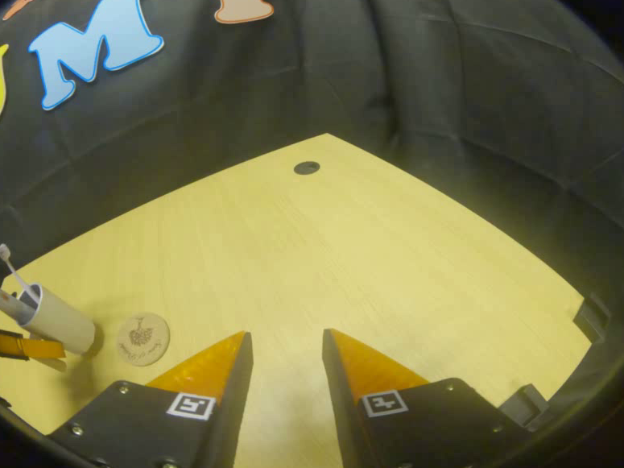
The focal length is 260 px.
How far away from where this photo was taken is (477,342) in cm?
20.4

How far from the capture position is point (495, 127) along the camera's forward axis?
1.367 ft

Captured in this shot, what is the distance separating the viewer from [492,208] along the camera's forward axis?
0.527m

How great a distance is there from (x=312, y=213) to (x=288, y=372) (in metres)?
0.270

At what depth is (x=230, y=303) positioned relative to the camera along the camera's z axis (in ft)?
0.968

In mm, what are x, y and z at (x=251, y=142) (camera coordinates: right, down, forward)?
(-154, -270, 618)

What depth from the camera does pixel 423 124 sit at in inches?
22.74

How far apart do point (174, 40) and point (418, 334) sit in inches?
28.23

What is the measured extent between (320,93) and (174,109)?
1.257 feet

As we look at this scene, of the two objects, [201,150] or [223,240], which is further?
[201,150]

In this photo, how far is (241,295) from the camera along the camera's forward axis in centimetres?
30.3

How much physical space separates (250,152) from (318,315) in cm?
53.0

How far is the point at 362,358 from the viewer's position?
0.112 m

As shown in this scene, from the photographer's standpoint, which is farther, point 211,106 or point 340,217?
point 211,106

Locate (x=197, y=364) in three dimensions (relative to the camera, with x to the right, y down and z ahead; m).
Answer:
(-0.052, 0.072, 0.100)

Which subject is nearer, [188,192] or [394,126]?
[188,192]

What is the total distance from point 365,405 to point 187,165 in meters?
0.643

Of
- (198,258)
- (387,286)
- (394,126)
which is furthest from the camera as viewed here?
(394,126)

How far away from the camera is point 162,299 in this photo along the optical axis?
30.8 cm

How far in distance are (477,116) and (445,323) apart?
51.1 cm

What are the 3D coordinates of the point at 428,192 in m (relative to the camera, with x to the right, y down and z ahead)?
(0.201, -0.076, 0.404)

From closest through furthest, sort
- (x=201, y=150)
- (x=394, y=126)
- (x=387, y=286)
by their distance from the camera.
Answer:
(x=387, y=286) → (x=201, y=150) → (x=394, y=126)

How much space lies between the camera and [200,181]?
578mm
